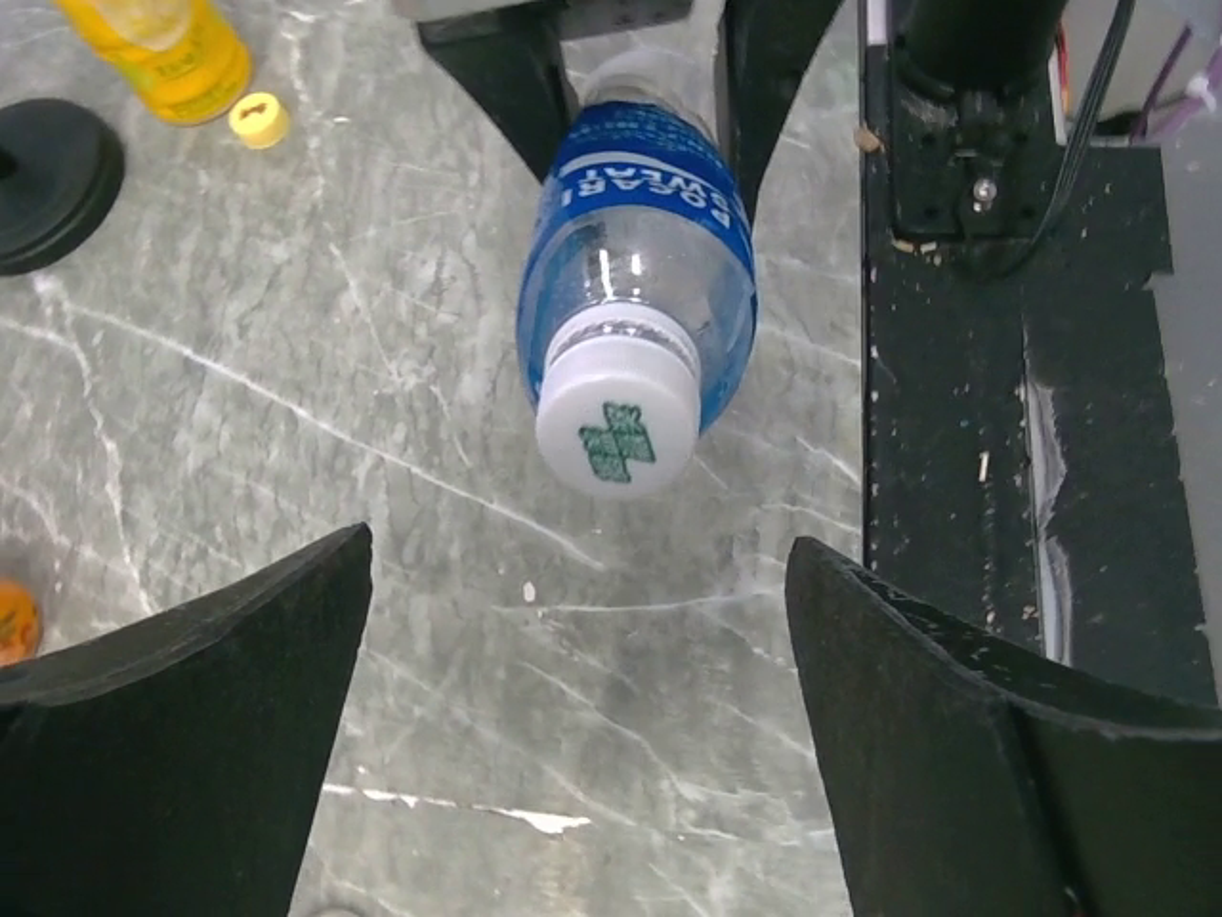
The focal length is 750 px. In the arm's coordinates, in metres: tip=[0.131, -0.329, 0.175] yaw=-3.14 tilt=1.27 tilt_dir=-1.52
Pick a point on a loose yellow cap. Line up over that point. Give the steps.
Loose yellow cap: at (258, 119)
Spot straight below the gripper: (658, 657)
Error right in the image ≈ -0.218 m
Error up in the image ≈ 0.288 m
Image right, in the arm's axes = (cos(yaw), sin(yaw)) = (cos(-3.14), sin(-3.14)) = (-1.000, -0.002)
Image up, in the arm's axes = (-sin(yaw), cos(yaw)) = (0.002, -1.000)
Move = error right * image right + error up * image up = -0.218 * (-1.000, -0.002) + 0.288 * (0.002, -1.000) = (0.219, -0.288) m
Goal = tip + move = (0.131, -0.329) + (0.219, -0.288) = (0.350, -0.617) m
Distance to move = sqrt(0.219^2 + (-0.288)^2) = 0.362 m
Lined up already (within 0.02 m)? 0.362 >= 0.02, so no
